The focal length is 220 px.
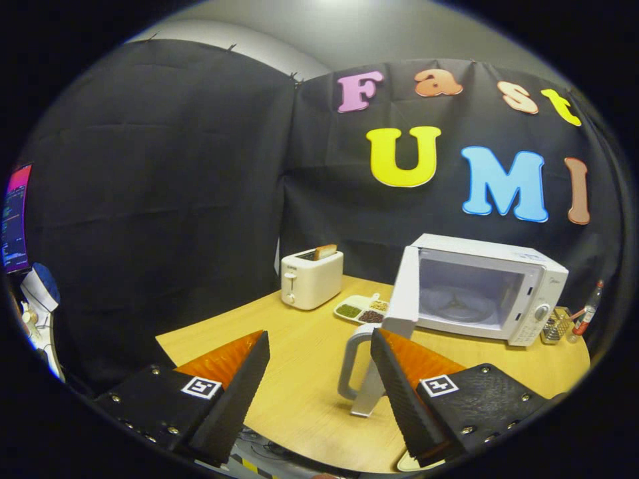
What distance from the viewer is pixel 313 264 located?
0.566 meters

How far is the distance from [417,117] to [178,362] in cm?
121.0

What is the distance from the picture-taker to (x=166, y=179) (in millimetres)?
627

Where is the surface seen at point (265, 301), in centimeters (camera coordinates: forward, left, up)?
(65.0, 17.0, -22.4)

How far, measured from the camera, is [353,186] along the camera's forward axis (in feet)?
3.001

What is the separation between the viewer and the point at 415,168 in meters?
0.761

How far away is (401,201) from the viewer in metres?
0.812

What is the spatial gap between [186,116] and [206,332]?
88.6cm

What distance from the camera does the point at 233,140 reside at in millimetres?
808

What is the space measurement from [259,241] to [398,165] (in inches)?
28.62

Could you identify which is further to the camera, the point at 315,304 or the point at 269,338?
the point at 315,304

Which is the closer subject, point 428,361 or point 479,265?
point 428,361

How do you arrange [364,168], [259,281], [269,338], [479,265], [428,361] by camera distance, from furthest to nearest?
1. [259,281]
2. [364,168]
3. [269,338]
4. [479,265]
5. [428,361]

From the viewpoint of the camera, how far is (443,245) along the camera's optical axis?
0.468 meters

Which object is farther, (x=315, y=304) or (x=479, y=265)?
(x=315, y=304)

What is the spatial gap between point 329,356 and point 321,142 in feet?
3.304

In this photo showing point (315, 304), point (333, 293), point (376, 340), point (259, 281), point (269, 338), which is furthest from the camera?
point (259, 281)

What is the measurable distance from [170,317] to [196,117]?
3.060ft

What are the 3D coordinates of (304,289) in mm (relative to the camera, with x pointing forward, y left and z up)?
(568, 40, -151)

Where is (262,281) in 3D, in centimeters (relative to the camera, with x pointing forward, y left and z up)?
(103.9, 28.3, -23.9)

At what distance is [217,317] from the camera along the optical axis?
20.59 inches

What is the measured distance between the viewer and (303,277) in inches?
22.04

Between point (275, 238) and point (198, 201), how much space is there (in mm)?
445
